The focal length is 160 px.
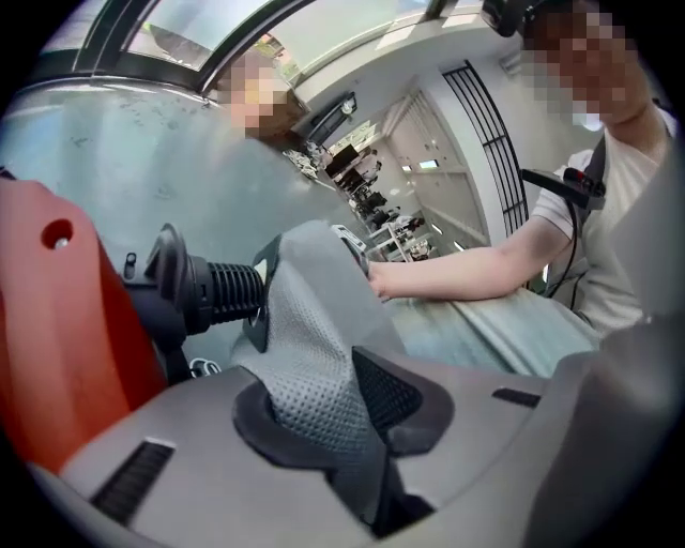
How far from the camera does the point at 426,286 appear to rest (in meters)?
0.32

